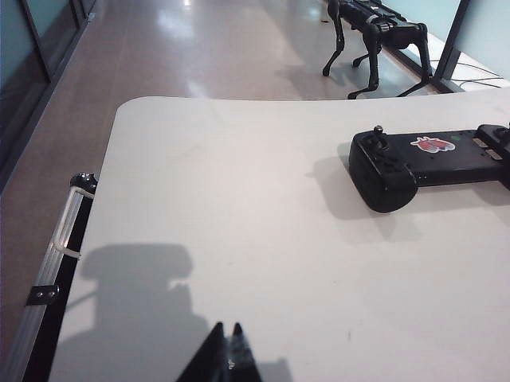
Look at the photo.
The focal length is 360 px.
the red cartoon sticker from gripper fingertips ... 16 inches
